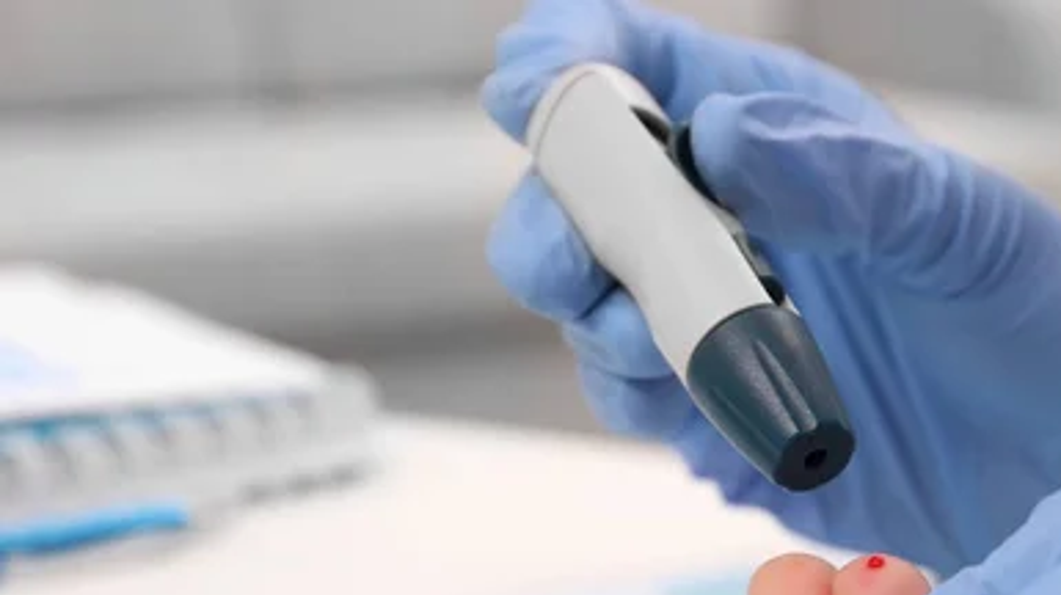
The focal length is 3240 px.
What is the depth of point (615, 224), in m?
0.603
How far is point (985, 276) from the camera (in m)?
0.685
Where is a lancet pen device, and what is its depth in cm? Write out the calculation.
Position in the image: (690, 274)
Endpoints: (558, 81), (828, 477)
Size in pixels = √((828 − 558)² + (477 − 81)²) = 479 px
Real size ≈ 8.5 cm
Depth = focal length × real size / size in pixels = 3240 × 8.5 / 479 = 57.5 cm
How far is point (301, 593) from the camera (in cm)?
77.5
